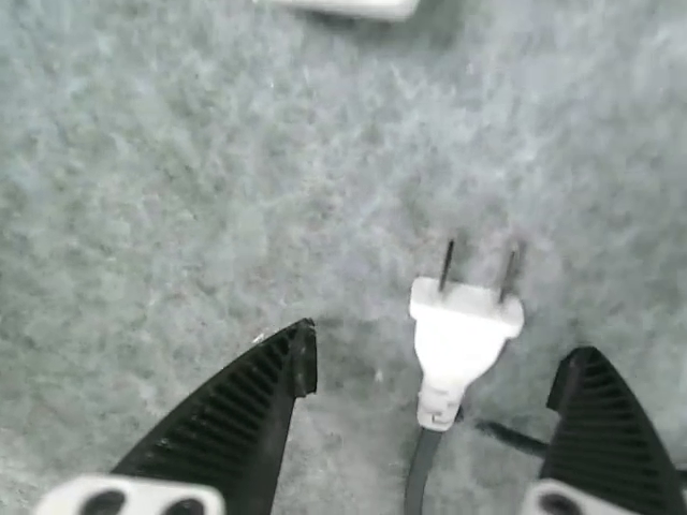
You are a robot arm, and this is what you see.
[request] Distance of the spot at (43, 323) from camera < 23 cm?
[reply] Yes.
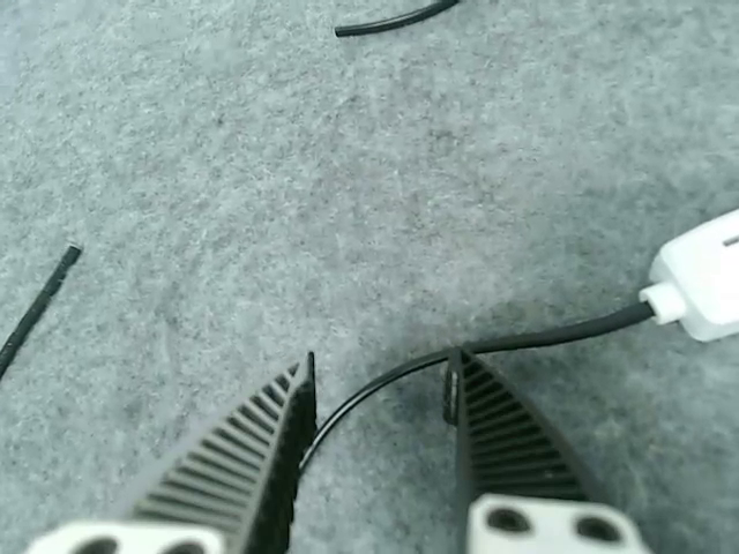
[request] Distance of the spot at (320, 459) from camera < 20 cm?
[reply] Yes.
